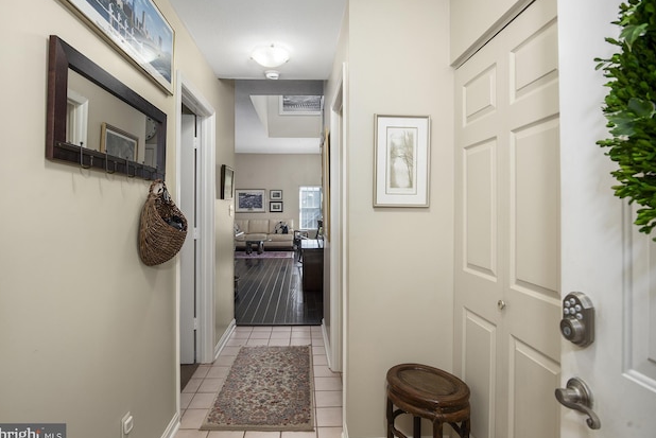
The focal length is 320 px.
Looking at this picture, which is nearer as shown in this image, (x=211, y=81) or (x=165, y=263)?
(x=165, y=263)

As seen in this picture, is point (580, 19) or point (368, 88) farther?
point (368, 88)

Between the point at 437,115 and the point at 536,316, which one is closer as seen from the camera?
the point at 536,316

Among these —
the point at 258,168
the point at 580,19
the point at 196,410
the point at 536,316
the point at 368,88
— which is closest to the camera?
the point at 580,19

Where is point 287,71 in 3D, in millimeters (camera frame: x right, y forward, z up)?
(-340, 2705, 1234)

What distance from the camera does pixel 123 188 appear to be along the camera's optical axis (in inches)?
54.4

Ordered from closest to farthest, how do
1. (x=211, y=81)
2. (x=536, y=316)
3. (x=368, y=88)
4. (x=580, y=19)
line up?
(x=580, y=19), (x=536, y=316), (x=368, y=88), (x=211, y=81)

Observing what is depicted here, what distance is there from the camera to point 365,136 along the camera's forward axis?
1.67 metres

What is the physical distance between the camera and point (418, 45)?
168cm

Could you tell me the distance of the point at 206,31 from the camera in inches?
83.1

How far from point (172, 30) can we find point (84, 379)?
1.77 m

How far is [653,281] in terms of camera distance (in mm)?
577

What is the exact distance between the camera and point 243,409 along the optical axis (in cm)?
212

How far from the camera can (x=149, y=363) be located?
1.61 meters

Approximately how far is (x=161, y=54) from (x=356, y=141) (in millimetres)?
1114

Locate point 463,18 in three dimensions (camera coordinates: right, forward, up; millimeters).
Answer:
(650, 1539, 961)

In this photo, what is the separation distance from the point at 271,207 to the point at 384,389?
333 inches

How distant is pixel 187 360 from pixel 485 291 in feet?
8.12

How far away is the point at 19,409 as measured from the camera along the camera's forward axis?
2.84 ft

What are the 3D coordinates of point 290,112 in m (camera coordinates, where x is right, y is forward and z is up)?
(-0.81, 7.02, 2.31)

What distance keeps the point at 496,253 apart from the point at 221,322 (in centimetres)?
258

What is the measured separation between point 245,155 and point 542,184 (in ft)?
30.9

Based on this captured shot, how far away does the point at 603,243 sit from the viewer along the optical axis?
0.67 meters
